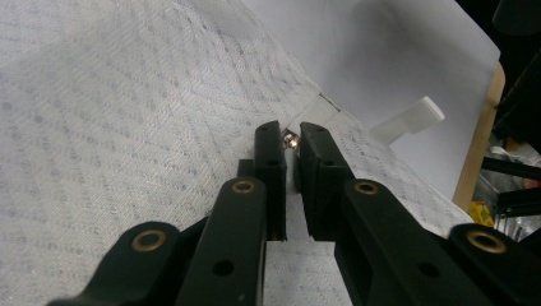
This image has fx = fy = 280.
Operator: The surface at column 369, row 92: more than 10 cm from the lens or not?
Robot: Yes
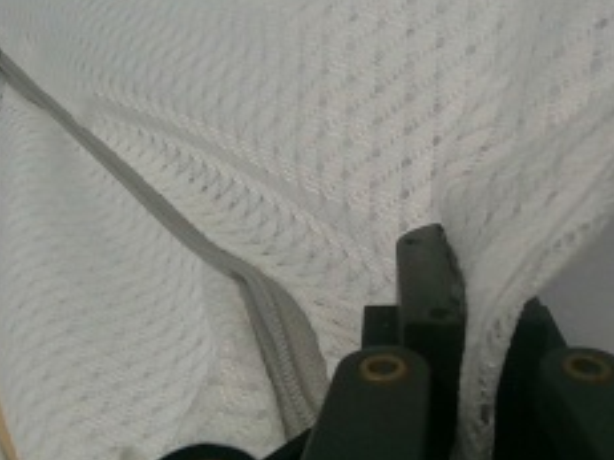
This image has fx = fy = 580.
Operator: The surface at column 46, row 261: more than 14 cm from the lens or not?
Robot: Yes
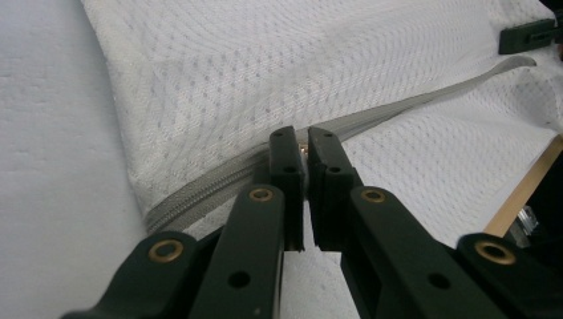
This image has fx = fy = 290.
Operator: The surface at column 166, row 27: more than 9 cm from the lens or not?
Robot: Yes
